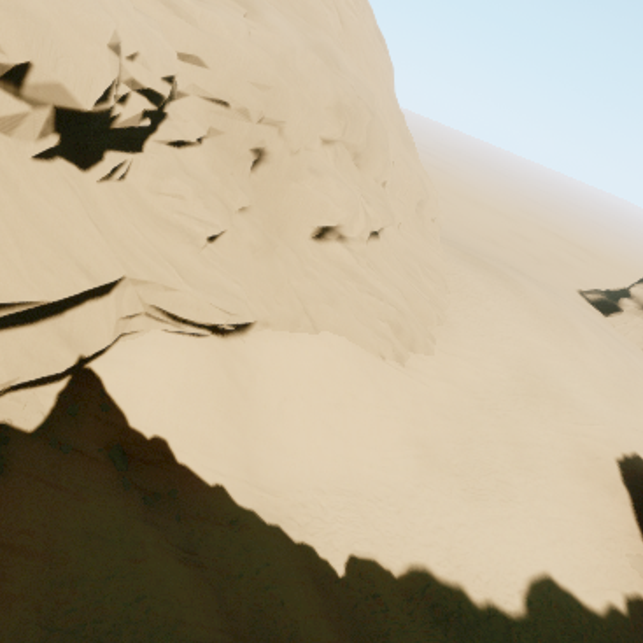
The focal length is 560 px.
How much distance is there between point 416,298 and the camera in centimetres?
3275

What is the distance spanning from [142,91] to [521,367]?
29707 mm

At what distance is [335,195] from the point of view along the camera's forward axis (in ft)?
79.8

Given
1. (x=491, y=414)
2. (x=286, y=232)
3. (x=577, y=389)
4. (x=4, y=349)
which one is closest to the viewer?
(x=4, y=349)

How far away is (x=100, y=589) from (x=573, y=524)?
2369 centimetres

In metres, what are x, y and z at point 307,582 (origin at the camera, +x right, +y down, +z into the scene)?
(-0.55, 8.35, 18.50)

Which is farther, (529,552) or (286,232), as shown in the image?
(529,552)

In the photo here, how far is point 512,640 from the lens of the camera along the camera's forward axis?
72.1ft

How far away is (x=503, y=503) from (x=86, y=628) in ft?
66.6

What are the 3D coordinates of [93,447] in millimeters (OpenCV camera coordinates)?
(-6562, 3569, 15726)

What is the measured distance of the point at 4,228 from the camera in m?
11.7

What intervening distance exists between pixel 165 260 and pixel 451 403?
18.5 meters

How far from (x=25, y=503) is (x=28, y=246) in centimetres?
612

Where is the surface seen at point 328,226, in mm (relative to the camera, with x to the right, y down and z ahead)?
(214, -4353, 25343)

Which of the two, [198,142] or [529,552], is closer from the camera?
[198,142]

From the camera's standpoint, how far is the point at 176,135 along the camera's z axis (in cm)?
1794

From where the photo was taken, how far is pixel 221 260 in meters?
20.1

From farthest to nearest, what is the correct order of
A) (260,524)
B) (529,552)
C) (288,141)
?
(529,552)
(288,141)
(260,524)

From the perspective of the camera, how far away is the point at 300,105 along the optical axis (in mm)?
21539

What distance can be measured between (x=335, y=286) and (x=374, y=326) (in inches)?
126

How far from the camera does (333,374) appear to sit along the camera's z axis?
24.7 m

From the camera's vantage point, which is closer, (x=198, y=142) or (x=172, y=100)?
(x=172, y=100)

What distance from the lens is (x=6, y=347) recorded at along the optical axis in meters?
13.4
